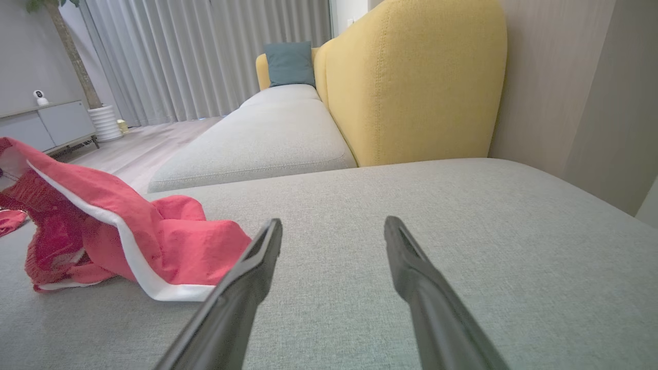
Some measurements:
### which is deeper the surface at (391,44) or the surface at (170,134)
the surface at (170,134)

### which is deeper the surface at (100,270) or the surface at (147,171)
the surface at (147,171)

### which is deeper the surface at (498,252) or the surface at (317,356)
the surface at (498,252)

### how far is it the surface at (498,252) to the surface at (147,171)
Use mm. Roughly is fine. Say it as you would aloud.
two thousand ninety millimetres

